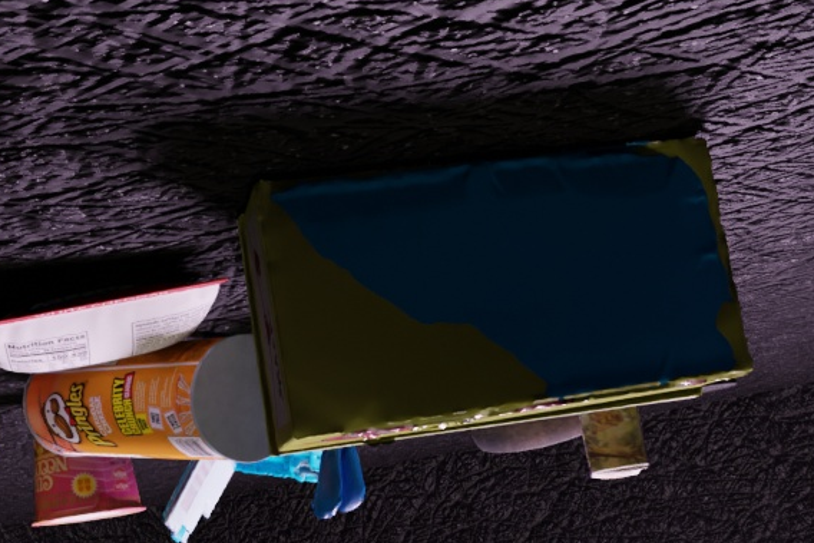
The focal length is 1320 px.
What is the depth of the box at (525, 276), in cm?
61.6
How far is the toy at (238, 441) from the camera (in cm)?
96.4
